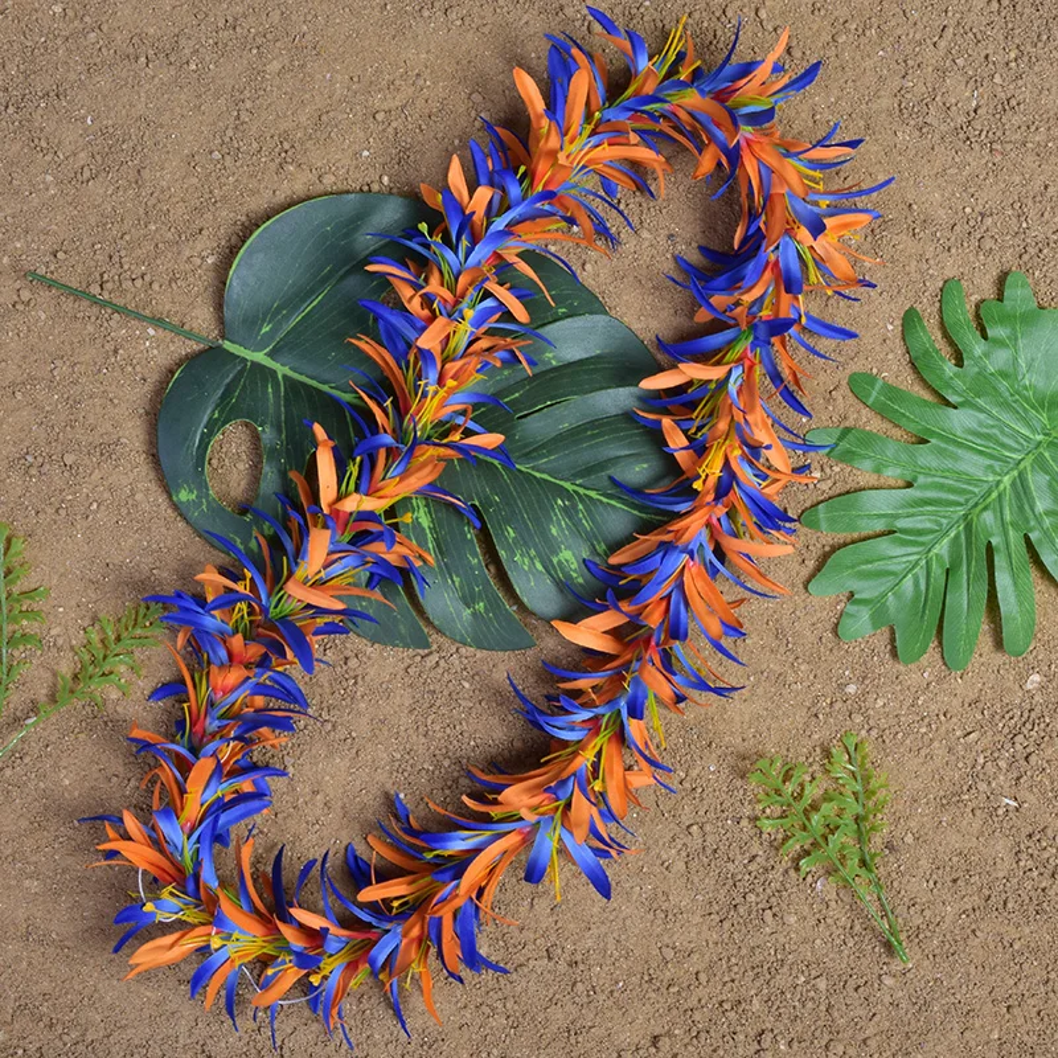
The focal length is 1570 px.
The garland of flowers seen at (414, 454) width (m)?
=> 0.225 metres.
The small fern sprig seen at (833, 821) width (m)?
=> 0.060 metres.
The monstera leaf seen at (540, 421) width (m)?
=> 0.201 metres.
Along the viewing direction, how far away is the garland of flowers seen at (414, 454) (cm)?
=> 73.0 centimetres.
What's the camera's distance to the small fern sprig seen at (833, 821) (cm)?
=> 77.9 centimetres.
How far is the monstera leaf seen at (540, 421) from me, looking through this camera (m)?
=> 0.761 metres.
